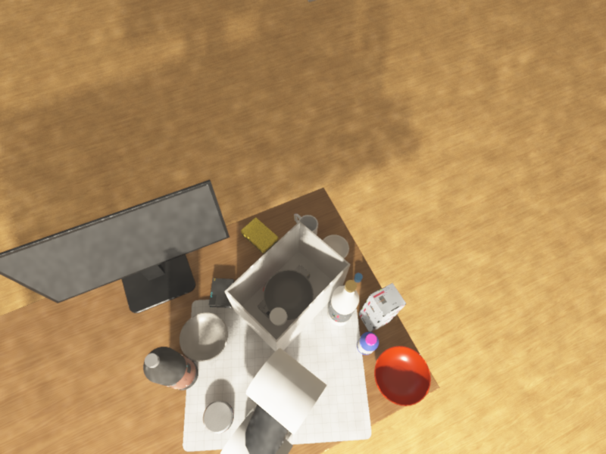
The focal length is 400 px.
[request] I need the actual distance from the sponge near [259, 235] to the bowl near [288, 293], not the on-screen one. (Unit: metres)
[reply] 0.26 metres.
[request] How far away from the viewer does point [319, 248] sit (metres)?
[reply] 1.22 metres.
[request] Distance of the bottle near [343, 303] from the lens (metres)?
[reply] 1.10 metres.
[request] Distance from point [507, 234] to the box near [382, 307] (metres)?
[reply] 1.69 metres.
